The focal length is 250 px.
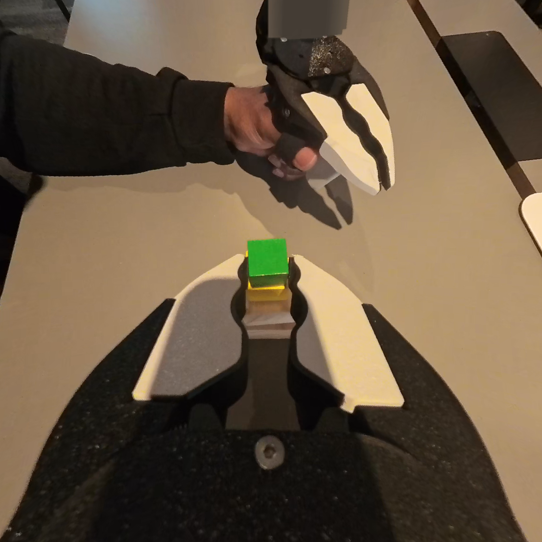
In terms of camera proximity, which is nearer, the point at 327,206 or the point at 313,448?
the point at 313,448

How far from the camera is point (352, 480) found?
0.045 metres

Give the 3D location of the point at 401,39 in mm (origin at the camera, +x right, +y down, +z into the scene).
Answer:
(207, -368, 411)

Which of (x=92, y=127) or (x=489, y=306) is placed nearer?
(x=489, y=306)

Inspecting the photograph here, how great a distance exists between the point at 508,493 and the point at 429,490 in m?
0.261

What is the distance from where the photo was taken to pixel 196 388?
6.3 cm

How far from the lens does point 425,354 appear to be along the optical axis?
0.238 metres

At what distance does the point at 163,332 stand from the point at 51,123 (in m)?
0.342

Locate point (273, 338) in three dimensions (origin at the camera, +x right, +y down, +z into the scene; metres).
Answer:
(0.003, 0.065, 0.244)

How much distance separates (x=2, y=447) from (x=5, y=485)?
0.095 ft

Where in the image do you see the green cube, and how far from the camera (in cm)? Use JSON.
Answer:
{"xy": [267, 262], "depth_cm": 12.8}

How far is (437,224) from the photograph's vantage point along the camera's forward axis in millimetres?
289

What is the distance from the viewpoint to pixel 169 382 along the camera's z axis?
6.4 centimetres

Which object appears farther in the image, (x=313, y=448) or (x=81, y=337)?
(x=81, y=337)

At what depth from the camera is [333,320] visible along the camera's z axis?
84 mm

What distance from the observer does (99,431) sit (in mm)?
54

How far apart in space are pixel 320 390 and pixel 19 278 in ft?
1.133

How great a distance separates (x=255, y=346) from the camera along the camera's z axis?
0.794 ft
